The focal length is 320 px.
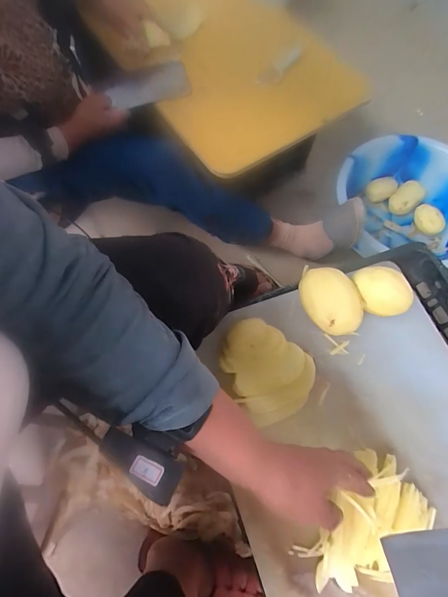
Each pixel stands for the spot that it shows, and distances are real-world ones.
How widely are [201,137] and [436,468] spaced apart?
2.677ft

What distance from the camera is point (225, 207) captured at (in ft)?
2.323

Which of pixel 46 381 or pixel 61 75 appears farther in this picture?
pixel 61 75

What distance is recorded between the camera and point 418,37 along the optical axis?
1.033m

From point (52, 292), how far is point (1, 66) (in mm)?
442

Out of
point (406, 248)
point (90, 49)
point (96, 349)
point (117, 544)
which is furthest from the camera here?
point (90, 49)

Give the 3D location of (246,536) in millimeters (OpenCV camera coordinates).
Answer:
(26, 282, 373)

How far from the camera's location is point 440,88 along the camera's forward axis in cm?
113.9

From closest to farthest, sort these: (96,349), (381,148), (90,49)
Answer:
(96,349), (90,49), (381,148)

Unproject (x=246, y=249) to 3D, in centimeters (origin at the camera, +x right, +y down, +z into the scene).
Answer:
(5.6, -12.2, 78.2)

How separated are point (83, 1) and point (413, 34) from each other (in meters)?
1.030

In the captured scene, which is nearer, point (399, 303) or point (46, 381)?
point (46, 381)

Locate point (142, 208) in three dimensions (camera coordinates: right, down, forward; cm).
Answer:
(-18.1, -20.1, 70.4)

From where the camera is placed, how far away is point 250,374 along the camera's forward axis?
0.427 meters

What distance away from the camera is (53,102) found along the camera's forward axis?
55.6 centimetres

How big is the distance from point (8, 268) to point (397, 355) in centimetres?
48.8

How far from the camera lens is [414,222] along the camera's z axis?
844mm

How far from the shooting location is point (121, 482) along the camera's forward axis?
0.608 meters

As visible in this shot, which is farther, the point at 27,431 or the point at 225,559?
the point at 27,431

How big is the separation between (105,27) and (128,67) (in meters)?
0.088

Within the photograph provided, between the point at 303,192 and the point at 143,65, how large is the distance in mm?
521

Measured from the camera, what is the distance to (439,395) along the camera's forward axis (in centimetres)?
45.6

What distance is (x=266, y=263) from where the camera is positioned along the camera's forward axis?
0.823m
